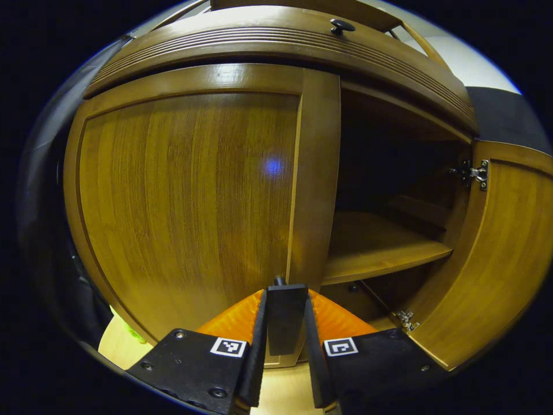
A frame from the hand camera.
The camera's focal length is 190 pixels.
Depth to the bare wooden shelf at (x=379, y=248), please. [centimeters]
Maybe 23.4 cm.
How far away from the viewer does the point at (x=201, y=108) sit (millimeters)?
The depth is 112 mm.
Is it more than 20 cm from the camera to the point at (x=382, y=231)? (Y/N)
Y
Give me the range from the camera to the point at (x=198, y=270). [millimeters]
154 mm from the camera.
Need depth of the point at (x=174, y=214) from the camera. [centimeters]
Estimated at 13.7 cm.
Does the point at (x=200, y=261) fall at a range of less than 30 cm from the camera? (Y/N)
Y
